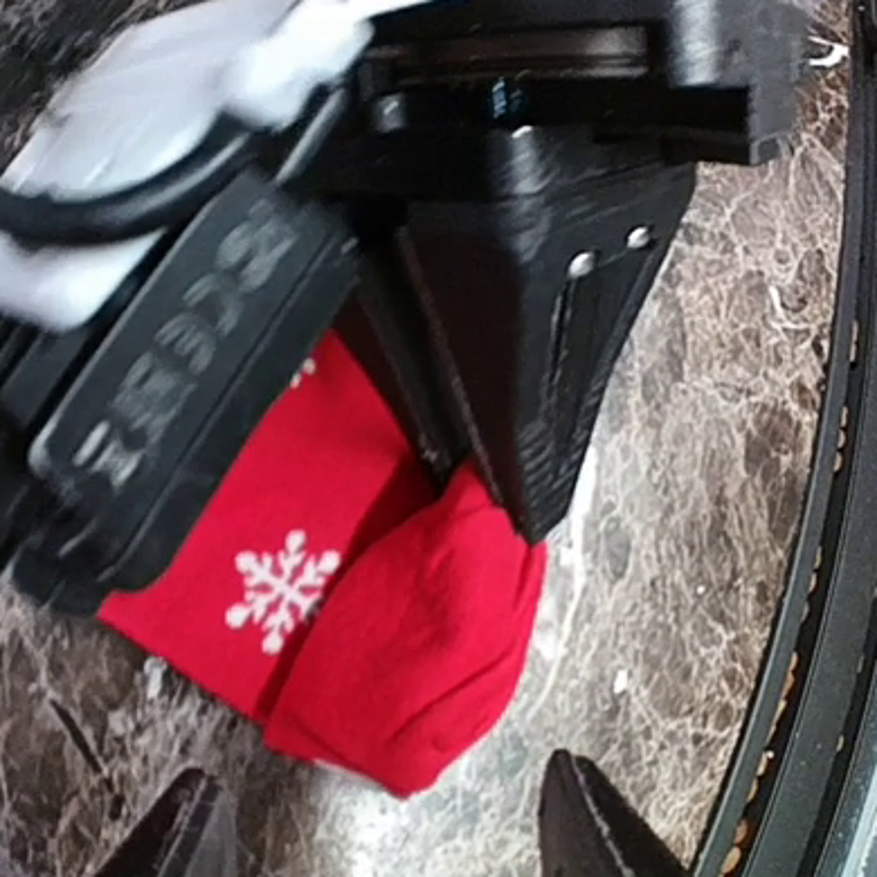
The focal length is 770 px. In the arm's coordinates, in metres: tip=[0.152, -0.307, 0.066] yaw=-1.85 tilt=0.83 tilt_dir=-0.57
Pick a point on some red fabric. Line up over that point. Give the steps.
Red fabric: at (385, 662)
Going straight down, the gripper lands at: (314, 760)
Offset right in the picture ≈ 0.012 m
Offset up in the picture ≈ 0.019 m
Picture right, in the arm's axes = (cos(yaw), sin(yaw)) = (cos(-1.85), sin(-1.85)) = (-0.276, -0.961)
Picture up, in the arm's axes = (-sin(yaw), cos(yaw)) = (0.961, -0.276)
Move = offset right * picture right + offset up * picture up = 0.012 * (-0.276, -0.961) + 0.019 * (0.961, -0.276) = (0.015, -0.017) m
Goal = tip + move = (0.152, -0.307) + (0.015, -0.017) = (0.167, -0.324) m
Distance to move = sqrt(0.015^2 + (-0.017)^2) = 0.023 m
Lined up already (within 0.02 m)? 0.023 >= 0.02, so no
